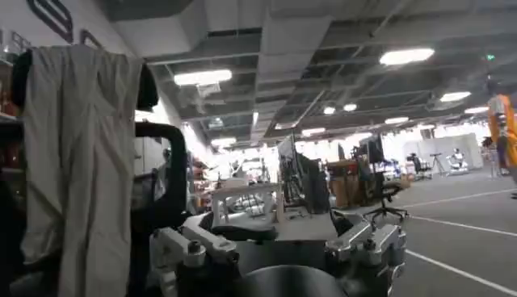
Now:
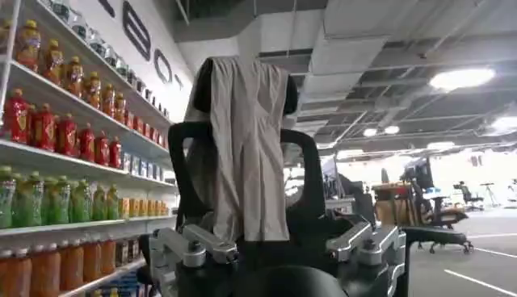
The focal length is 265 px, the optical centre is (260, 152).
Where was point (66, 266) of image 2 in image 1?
out of view
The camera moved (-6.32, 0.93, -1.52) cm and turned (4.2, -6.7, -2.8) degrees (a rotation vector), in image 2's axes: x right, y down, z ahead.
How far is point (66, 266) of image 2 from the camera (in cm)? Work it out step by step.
Same point in image 1: out of view, so can't triangulate
Depth by eye: about 83.2 cm
